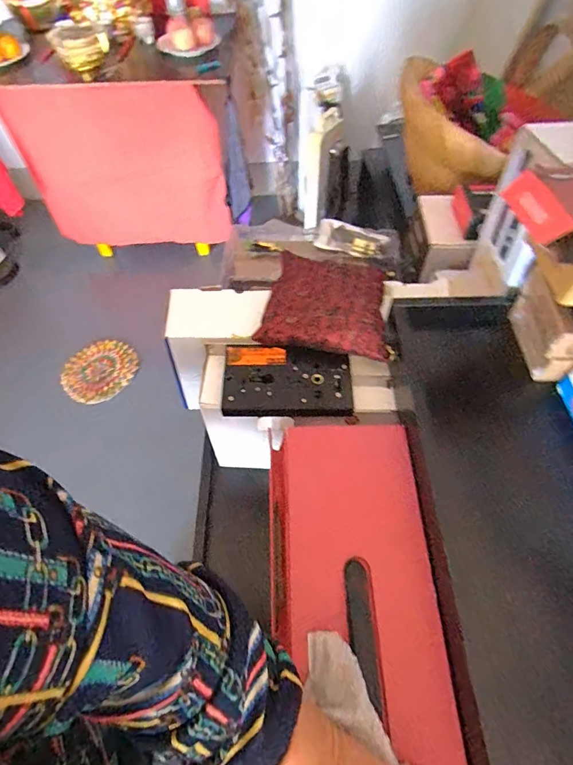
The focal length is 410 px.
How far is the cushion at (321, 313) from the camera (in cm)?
60.0
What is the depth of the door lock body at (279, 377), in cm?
56.1
